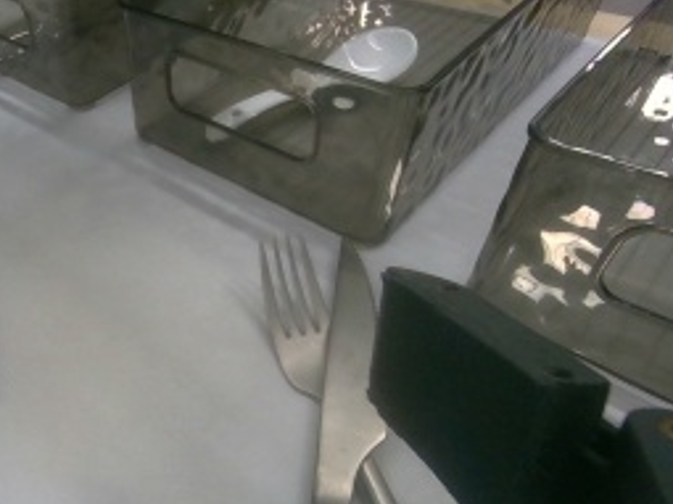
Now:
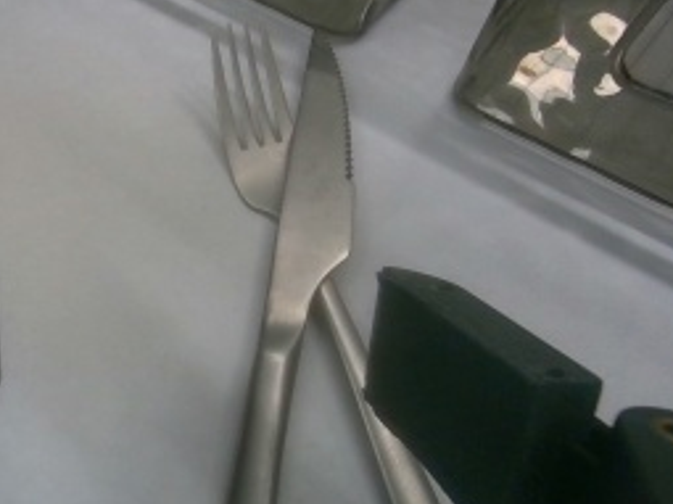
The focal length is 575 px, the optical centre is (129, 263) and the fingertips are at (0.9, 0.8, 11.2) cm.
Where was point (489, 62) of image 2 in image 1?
[492, 271]
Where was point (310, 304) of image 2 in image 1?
[354, 482]
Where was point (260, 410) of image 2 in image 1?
out of view
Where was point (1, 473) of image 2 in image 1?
out of view
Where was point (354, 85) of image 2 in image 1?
[380, 283]
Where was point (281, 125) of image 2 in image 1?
[319, 317]
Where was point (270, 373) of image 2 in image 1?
out of view
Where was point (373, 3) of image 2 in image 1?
[391, 217]
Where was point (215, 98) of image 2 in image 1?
[262, 293]
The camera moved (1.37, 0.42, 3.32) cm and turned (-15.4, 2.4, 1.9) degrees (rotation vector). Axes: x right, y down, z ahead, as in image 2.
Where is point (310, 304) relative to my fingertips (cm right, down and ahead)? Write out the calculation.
Match in image 1: (354, 482)
Lens distortion: small
Without the rotation = (354, 482) rotated by (15.4, -2.4, -1.9) degrees = (318, 309)
Shift in x = 318 - 310 = 8 px, too small to triangulate
Depth by eye ≈ 15.5 cm
Right of the camera = (x - centre x) × depth / focal length = (310 - 129) × 15.5 / 575 = 4.9 cm
Down from the camera = (y - centre y) × depth / focal length = (304 - 263) × 15.5 / 575 = 1.1 cm
Offset = (right, down, depth) - fingertips = (4.9, 1.1, 15.5) - (0.9, 0.8, 11.2) = (4.0, 0.3, 4.3) cm
Between the fingers? no
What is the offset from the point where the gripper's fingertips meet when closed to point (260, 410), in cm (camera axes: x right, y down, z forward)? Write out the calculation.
Match in image 1: out of view, so can't triangulate
Depth by eye ≈ 14.6 cm
Right of the camera = (x - centre x) × depth / focal length = (260 - 129) × 14.6 / 575 = 3.3 cm
Down from the camera = (y - centre y) × depth / focal length = (410 - 263) × 14.6 / 575 = 3.7 cm
Offset = (right, down, depth) - fingertips = (3.3, 3.7, 14.6) - (0.9, 0.8, 11.2) = (2.4, 2.9, 3.4) cm
Between the fingers? no
